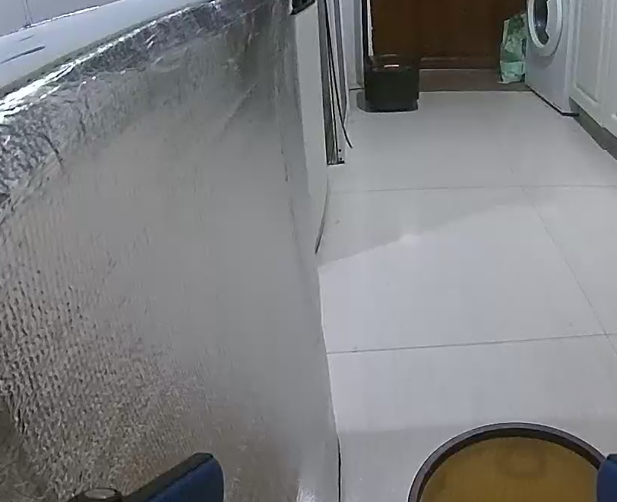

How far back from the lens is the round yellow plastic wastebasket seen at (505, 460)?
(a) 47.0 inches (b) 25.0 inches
b
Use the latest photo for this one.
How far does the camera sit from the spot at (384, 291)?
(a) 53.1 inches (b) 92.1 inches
a
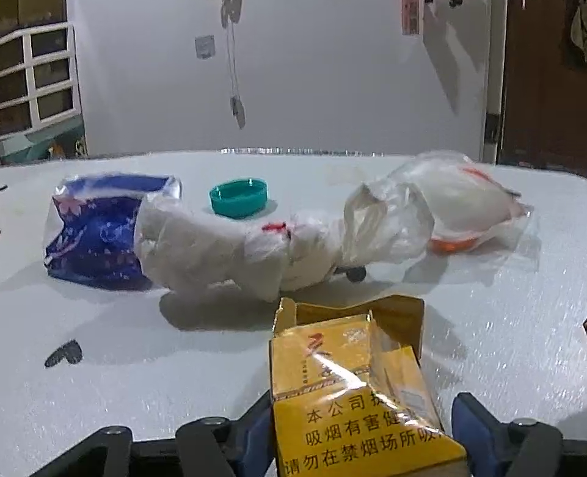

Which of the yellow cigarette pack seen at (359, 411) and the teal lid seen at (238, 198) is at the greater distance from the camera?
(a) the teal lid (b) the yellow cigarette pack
a
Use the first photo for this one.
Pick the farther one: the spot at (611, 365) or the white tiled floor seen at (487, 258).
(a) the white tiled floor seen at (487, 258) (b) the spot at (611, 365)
a
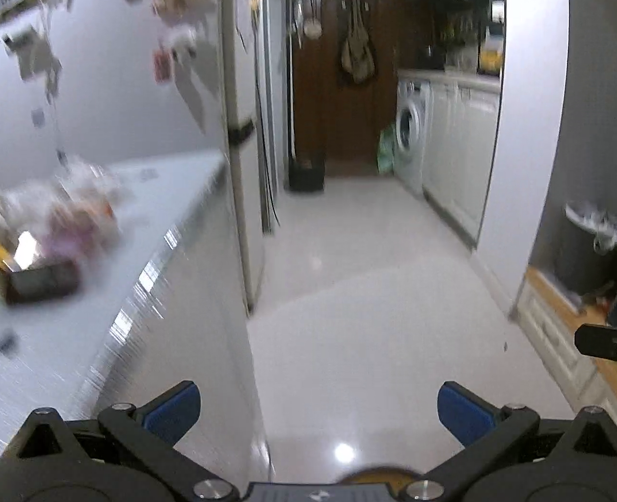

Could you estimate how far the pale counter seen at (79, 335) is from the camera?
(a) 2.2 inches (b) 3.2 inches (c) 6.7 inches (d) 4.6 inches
c
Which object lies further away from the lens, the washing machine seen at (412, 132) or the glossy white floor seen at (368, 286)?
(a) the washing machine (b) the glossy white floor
a
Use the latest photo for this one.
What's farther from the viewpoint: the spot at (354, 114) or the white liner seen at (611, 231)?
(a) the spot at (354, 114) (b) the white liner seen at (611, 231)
a
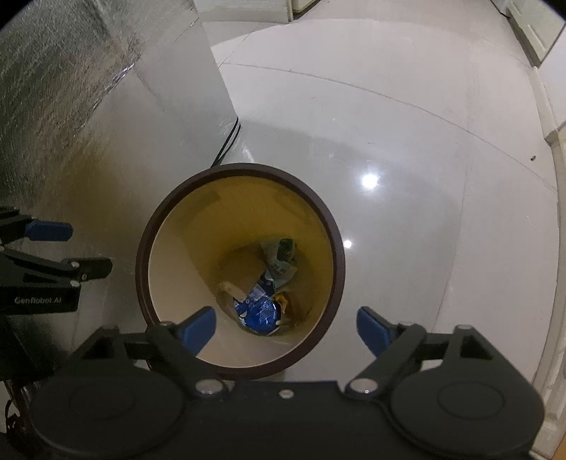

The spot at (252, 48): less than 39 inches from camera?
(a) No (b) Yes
b
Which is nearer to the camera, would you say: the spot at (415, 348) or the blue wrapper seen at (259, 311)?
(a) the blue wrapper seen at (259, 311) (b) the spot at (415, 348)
b
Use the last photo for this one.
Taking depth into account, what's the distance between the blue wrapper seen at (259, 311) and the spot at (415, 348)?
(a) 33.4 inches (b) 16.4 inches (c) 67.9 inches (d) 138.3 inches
b
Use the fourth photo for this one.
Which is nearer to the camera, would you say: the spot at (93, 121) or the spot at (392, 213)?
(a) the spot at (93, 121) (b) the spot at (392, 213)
a
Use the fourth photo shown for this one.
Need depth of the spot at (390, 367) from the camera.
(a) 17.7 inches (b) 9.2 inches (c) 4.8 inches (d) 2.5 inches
d
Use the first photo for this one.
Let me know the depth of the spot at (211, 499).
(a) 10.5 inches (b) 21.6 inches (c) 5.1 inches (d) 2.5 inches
c
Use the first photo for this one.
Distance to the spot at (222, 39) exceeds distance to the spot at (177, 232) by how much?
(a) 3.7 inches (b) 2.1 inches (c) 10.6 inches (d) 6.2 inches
b
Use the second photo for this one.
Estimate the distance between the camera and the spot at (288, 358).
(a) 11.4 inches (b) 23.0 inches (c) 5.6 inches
c
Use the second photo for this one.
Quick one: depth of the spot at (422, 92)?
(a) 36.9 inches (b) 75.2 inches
a
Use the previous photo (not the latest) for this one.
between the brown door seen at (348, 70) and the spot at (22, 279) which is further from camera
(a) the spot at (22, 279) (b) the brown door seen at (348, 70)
b
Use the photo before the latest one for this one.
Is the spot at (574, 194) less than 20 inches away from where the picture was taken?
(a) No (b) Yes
a
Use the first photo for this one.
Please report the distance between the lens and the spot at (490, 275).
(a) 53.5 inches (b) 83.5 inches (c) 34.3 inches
a
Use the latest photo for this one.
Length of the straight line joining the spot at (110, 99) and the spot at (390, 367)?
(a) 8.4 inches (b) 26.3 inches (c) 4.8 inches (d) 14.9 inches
d
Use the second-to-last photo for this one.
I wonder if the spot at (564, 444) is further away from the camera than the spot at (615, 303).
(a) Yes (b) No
b
